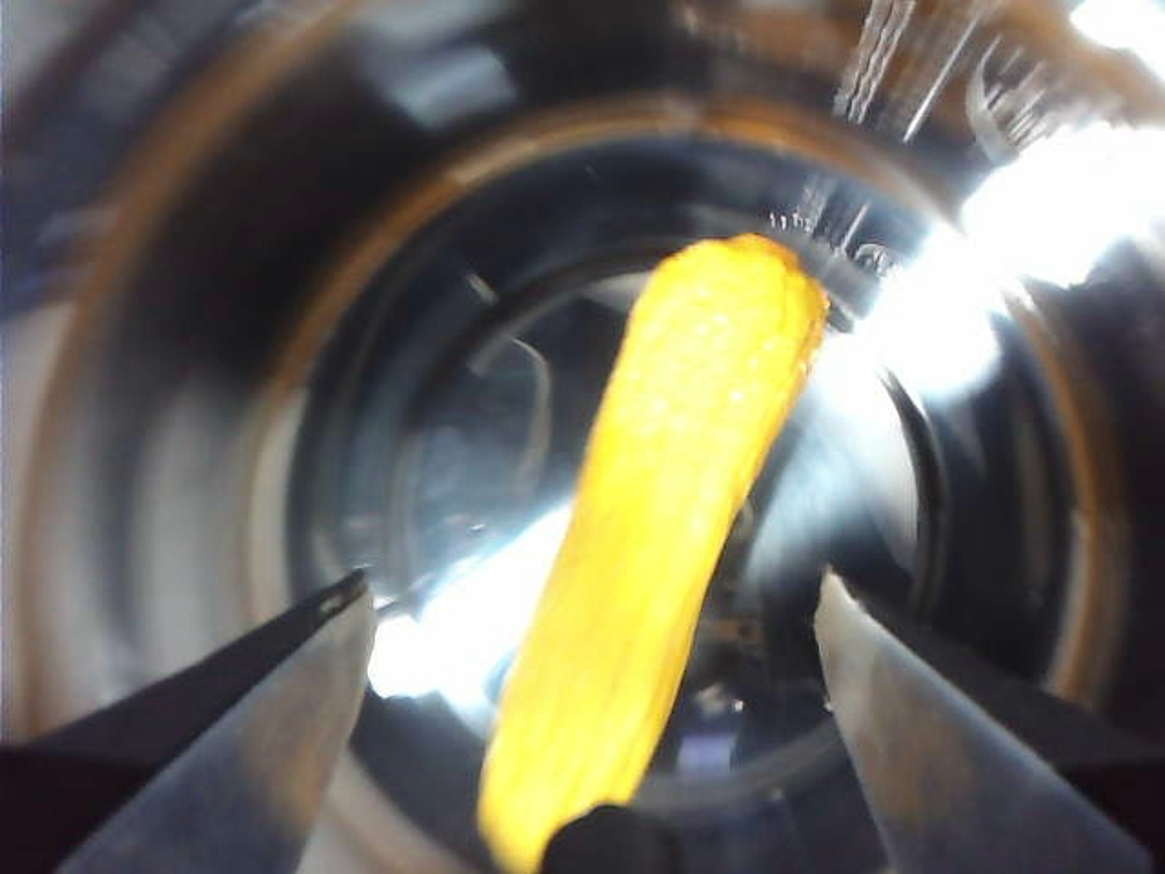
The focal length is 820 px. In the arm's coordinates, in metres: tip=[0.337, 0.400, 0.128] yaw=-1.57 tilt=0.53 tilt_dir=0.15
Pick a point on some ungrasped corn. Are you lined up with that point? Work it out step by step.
Ungrasped corn: pixel (663, 528)
Going straight down, the gripper lands at: (603, 589)
Gap right in the image ≈ 0.011 m
Gap up in the image ≈ 0.011 m
Image right, in the arm's axes = (cos(yaw), sin(yaw)) = (cos(-1.57), sin(-1.57)) = (0.001, -1.000)
Image up, in the arm's axes = (-sin(yaw), cos(yaw)) = (1.000, 0.001)
Move = gap right × image right + gap up × image up = 0.011 × (0.001, -1.000) + 0.011 × (1.000, 0.001) = (0.011, -0.011) m
Target = tip + move = (0.337, 0.400) + (0.011, -0.011) = (0.348, 0.389) m
Length of the move = √(0.011² + (-0.011)²) = 0.016 m
Lined up (within 0.02 m)? 0.016 < 0.02, so yes
